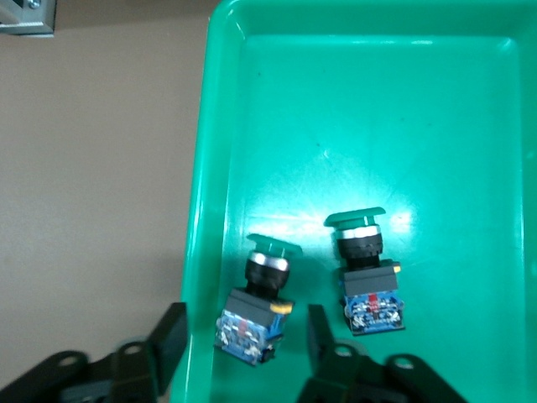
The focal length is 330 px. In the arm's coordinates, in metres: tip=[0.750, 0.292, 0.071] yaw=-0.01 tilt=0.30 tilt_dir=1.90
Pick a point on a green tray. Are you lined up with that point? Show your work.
Green tray: pixel (341, 105)
Spot straight below the gripper: (260, 307)
Gap right in the image ≈ 0.062 m
Gap up in the image ≈ 0.146 m
Image right, in the arm's axes = (cos(yaw), sin(yaw)) = (cos(-0.01), sin(-0.01)) = (1.000, -0.010)
Image up, in the arm's axes = (-sin(yaw), cos(yaw)) = (0.010, 1.000)
Move = gap right * image right + gap up * image up = 0.062 * (1.000, -0.010) + 0.146 * (0.010, 1.000) = (0.063, 0.145) m
New position = tip + move = (0.750, 0.292) + (0.063, 0.145) = (0.813, 0.437) m
Distance to move = sqrt(0.063^2 + 0.145^2) = 0.158 m
Lined up (within 0.02 m)? 0.158 >= 0.02, so no
